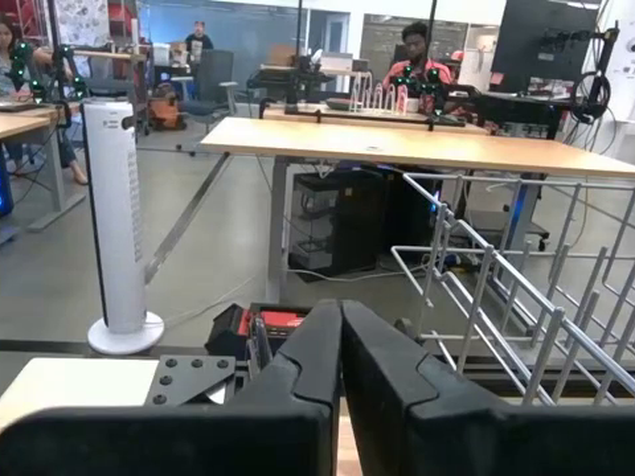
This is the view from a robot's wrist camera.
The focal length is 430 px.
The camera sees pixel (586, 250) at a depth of 9 ft.
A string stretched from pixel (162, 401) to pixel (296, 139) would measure 5 ft.
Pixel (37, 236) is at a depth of 8 ft.
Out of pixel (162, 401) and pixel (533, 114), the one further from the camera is pixel (533, 114).
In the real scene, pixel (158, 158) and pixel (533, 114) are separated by 11 ft, point to point.
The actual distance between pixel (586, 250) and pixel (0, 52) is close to 14 ft.
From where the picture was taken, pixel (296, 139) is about 6 ft away.
